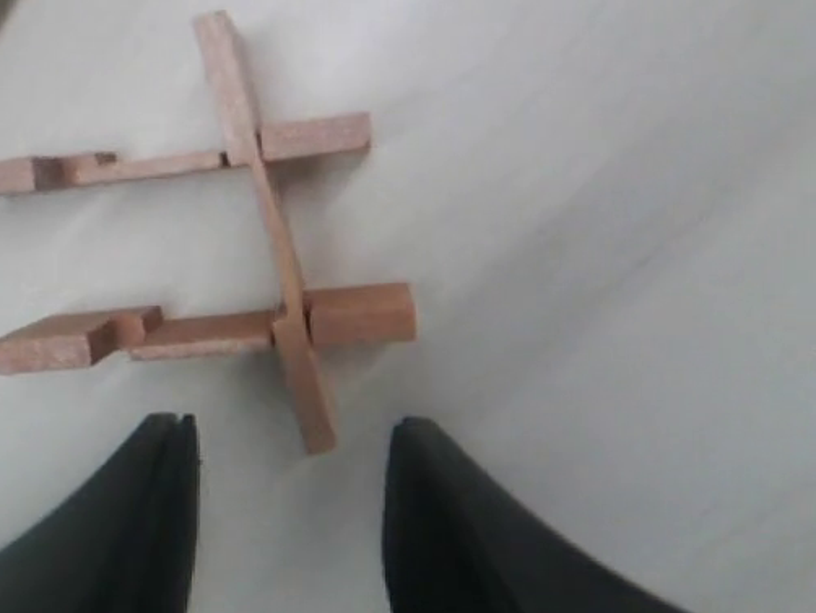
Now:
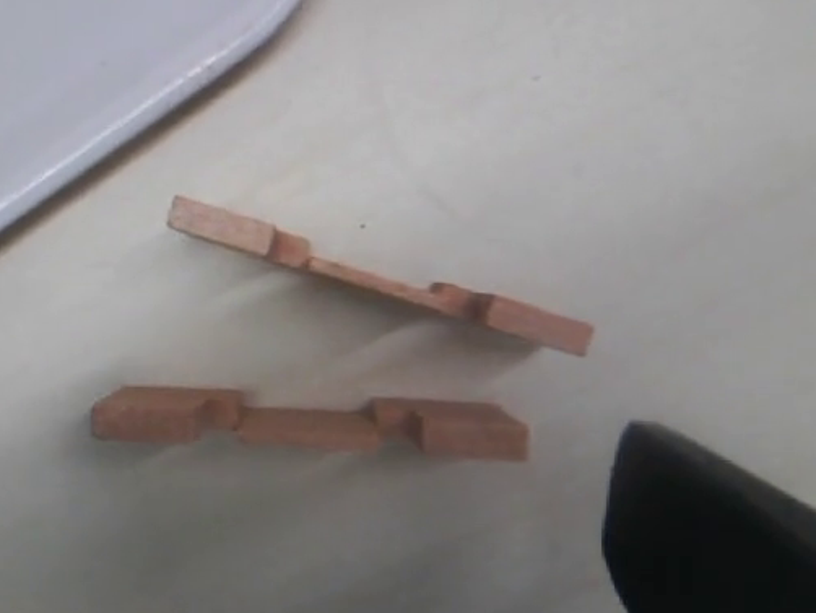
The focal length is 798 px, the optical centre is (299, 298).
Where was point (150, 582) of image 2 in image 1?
hidden
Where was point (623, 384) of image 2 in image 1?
[556, 94]
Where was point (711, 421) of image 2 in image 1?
[662, 99]
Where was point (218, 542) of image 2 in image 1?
[211, 384]
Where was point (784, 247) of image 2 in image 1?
out of view
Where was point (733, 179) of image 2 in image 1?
out of view
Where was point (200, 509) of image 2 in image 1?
[184, 360]
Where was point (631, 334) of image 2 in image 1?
[549, 37]
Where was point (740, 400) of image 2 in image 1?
[688, 65]
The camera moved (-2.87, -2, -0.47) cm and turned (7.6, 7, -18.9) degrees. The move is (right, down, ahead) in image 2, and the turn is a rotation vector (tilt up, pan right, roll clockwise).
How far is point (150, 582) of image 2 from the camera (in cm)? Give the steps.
Same point in image 1: hidden, so can't triangulate
Estimated depth: about 15.9 cm
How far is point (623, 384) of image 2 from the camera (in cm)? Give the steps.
Same point in image 1: (556, 94)
Lens distortion: small
Corrected for the turn = (556, 94) rotated by (-7.6, -7, 18.9) degrees = (482, 280)
Disparity in x = 482 - 623 = -141 px
Pixels from centre = 482 - 299 = 183 px
Depth = (focal length * move right - pixels from centre * move ahead) / disparity = (798 * (-2.87) - 183 * (-0.47)) / (-141) = (-2290.26 - (-86.01)) / (-141) = -2204.25 / (-141) = 15.6 cm
